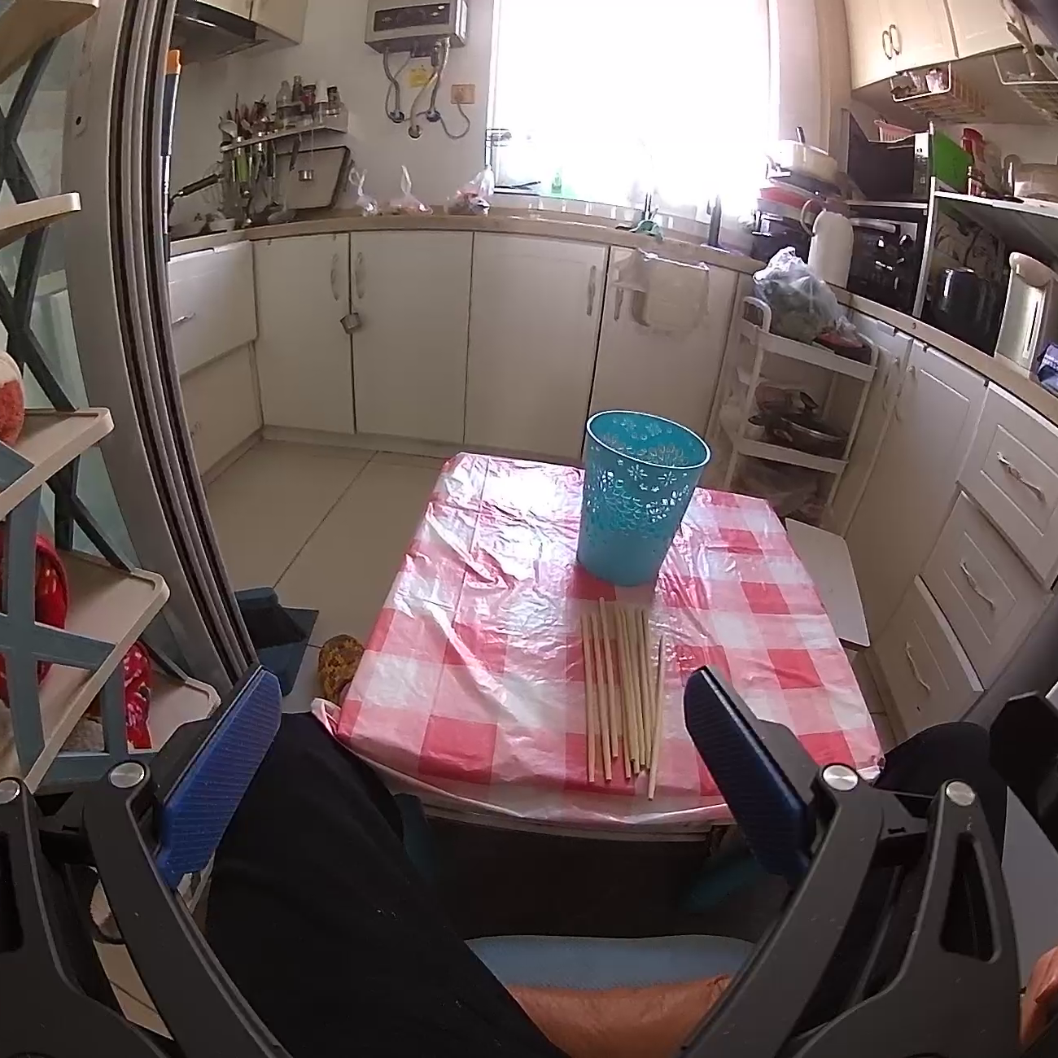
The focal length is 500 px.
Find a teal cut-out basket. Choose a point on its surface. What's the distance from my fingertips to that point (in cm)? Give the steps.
Where the fingertips would meet: at (478, 658), depth ≈ 13.1 cm
Teal cut-out basket: at (647, 483), depth ≈ 45.3 cm
Forward = object depth − fingertip depth = 45.3 − 13.1 = 32.2 cm
Right of the fingertips ≈ 15.9 cm
Down from the fingertips ≈ -7.7 cm
Total distance = √(forward² + right² + down²) = √(32.2² + 15.9² + (-7.7)²) = 36.7 cm
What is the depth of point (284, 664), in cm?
86.8
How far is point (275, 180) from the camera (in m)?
1.489
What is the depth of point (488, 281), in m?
1.285
